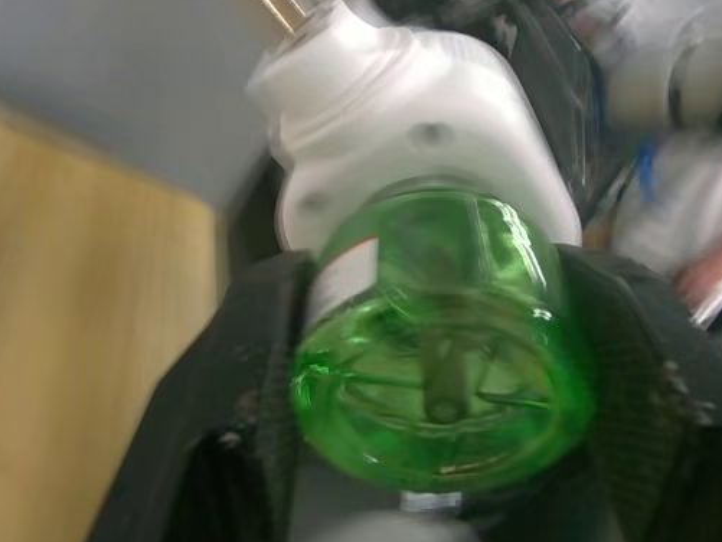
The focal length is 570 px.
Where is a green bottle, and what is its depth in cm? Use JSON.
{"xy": [441, 372], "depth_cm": 7.8}
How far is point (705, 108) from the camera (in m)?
0.267
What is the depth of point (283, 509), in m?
0.068
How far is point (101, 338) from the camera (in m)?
0.361
